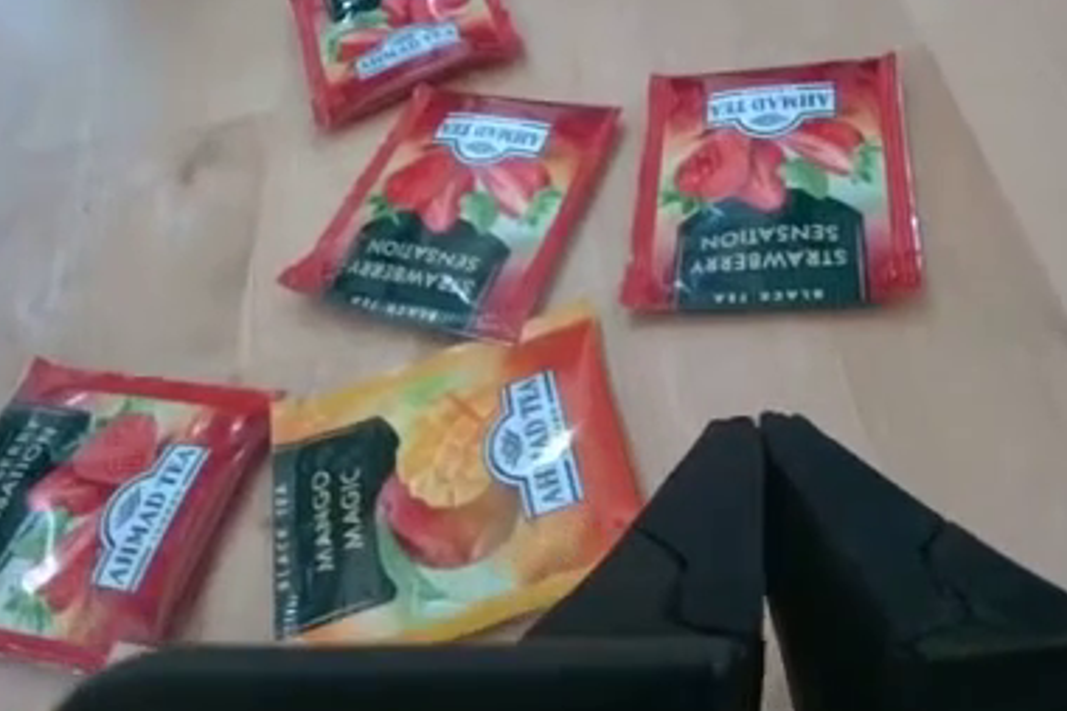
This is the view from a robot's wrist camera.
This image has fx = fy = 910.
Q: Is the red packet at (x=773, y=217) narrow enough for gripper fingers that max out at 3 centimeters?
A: No
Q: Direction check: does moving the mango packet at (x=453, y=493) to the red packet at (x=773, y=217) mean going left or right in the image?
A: Right
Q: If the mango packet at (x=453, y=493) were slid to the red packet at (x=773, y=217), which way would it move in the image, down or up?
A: Up
